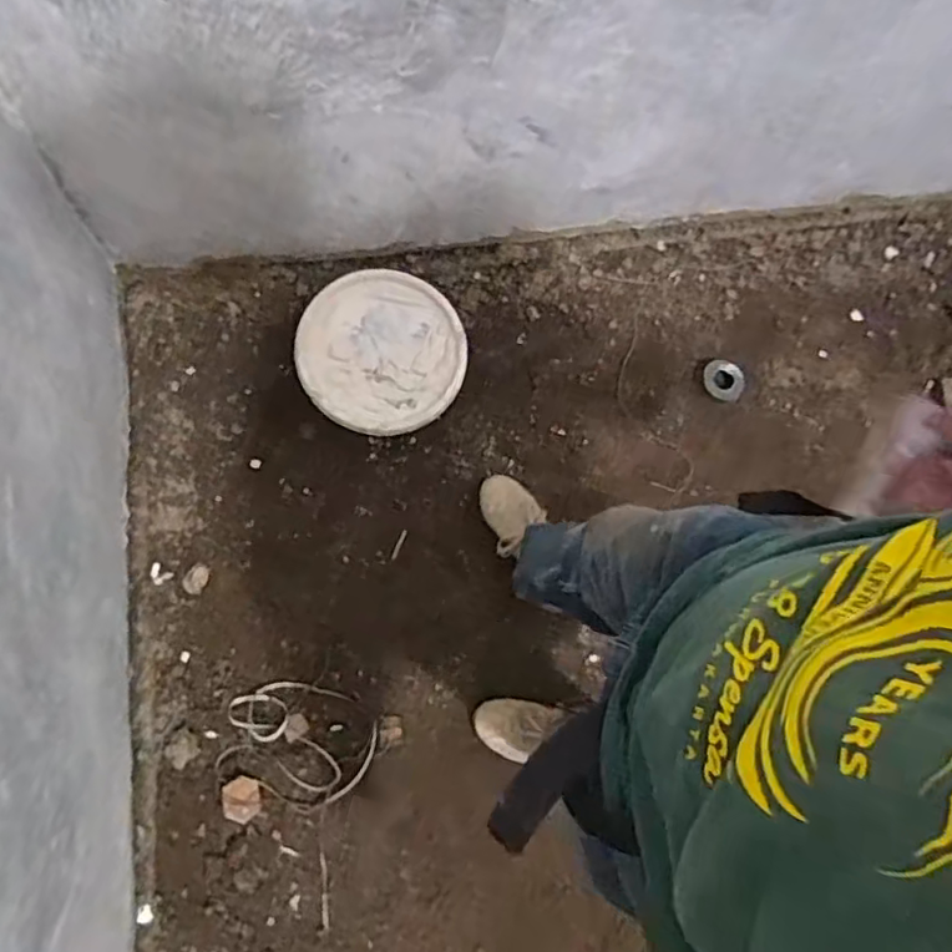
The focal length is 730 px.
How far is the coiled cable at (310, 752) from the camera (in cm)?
127.0
